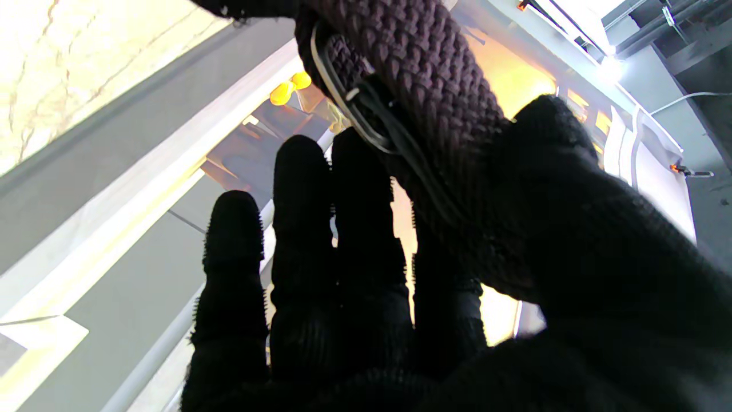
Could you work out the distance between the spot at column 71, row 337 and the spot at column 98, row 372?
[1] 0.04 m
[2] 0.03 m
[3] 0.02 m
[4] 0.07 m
1
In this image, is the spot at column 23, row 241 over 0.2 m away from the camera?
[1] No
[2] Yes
2
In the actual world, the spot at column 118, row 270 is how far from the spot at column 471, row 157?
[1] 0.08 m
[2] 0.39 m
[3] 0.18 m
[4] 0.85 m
2
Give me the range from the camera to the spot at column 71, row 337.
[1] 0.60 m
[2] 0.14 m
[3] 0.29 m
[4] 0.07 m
3
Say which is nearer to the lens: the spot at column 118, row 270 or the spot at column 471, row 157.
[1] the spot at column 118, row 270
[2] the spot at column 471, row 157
2
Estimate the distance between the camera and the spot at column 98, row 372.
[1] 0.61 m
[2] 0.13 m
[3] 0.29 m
3
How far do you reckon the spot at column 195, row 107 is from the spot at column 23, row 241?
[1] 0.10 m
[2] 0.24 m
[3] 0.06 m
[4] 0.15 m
2
